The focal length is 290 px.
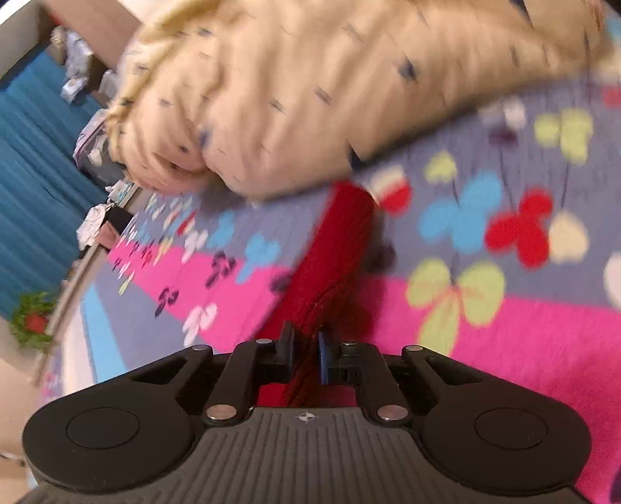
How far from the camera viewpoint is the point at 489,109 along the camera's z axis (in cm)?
23.5

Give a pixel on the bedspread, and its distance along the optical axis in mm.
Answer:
(523, 330), 129 mm

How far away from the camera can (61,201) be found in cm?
159.4

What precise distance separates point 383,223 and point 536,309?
15.3 centimetres

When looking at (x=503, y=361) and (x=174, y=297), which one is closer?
(x=503, y=361)

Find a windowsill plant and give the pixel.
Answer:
(33, 321)

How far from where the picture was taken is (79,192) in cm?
168.5

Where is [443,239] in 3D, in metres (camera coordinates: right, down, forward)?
(0.102, -0.016, 0.202)

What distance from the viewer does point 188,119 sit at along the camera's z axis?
31.3 cm

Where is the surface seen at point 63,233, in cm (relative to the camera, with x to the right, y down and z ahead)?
(-186.2, -20.0, 164.1)

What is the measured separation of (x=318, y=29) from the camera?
219 millimetres

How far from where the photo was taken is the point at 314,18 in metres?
0.21

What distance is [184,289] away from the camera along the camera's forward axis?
42.7cm

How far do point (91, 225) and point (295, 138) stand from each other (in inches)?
71.31

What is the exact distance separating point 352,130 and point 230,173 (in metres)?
0.18

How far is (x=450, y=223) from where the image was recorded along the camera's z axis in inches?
8.09

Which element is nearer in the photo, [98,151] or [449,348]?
[449,348]

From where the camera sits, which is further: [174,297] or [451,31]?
[174,297]

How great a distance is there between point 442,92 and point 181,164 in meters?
0.35
